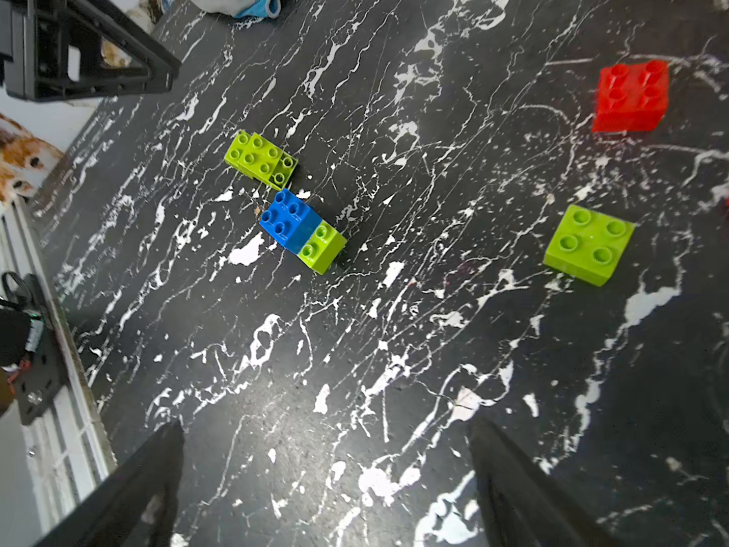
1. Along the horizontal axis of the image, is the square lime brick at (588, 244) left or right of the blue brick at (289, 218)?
Right.
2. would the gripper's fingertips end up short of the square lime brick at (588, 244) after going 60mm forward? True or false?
True.
